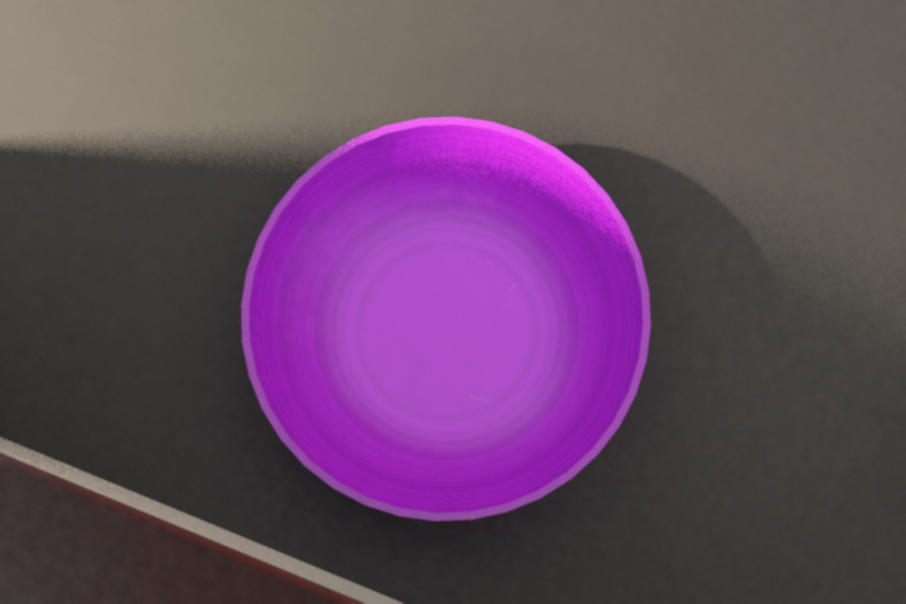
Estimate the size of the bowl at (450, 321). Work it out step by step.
Actual span: about 16.1 cm
Edge pixels: (266, 225), (626, 412)
Apparent span = sqrt((626 - 266)^2 + (412 - 225)^2) = 406 px
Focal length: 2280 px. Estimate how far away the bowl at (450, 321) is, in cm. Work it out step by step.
Depth = focal length * actual span / apparent span = 2280 * 16.1 / 406 = 90.4 cm
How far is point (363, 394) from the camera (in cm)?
93.3
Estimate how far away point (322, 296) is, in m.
0.934
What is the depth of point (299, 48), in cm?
96.3
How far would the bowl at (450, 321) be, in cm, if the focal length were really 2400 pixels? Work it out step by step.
Depth = focal length * actual span / apparent span = 2400 * 16.1 / 406 = 95.2 cm
